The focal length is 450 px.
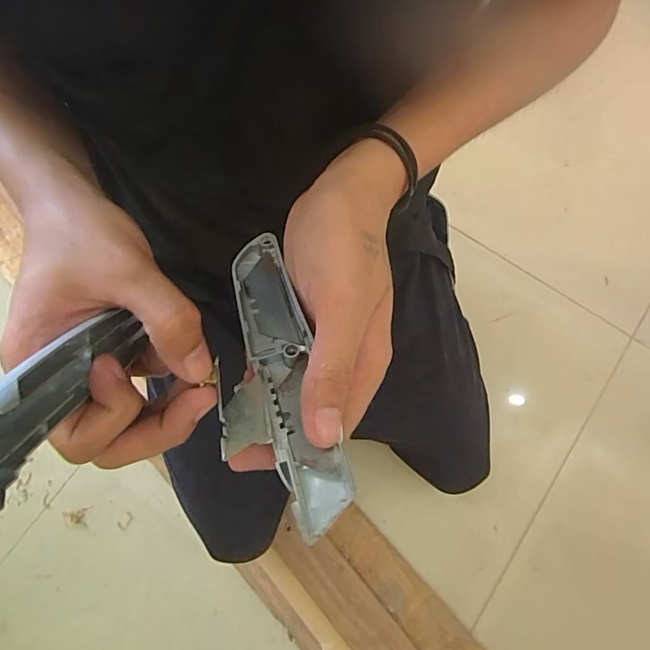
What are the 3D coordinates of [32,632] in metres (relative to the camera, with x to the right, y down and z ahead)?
(-0.407, 0.428, 0.630)

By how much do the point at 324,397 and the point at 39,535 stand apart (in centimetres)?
69.0

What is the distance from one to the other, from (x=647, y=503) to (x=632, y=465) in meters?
0.060

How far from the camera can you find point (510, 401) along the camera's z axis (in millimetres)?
721

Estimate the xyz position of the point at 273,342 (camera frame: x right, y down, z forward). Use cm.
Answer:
(-2.5, 0.8, 21.8)

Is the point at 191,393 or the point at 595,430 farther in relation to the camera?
the point at 595,430

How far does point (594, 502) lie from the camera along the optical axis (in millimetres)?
697

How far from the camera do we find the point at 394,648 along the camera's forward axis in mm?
599

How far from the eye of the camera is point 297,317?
0.219m

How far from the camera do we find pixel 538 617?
0.647m

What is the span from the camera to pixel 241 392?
0.632 feet

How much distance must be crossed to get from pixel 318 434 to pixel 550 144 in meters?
0.858

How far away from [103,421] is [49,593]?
0.663 meters

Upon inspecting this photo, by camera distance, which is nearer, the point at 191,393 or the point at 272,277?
the point at 191,393

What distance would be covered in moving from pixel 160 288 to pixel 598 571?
785 millimetres

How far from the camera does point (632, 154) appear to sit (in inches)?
32.98

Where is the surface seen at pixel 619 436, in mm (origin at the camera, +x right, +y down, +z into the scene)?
(455, 173, 699)

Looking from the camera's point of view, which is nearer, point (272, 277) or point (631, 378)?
point (272, 277)

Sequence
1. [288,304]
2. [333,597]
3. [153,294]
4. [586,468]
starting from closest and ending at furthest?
[153,294] → [288,304] → [333,597] → [586,468]

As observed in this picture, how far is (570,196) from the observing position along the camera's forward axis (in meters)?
0.812

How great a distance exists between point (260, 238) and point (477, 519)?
0.607 m

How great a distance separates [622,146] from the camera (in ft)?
2.757

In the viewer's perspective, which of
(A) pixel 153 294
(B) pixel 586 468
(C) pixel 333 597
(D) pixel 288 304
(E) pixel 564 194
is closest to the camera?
(A) pixel 153 294
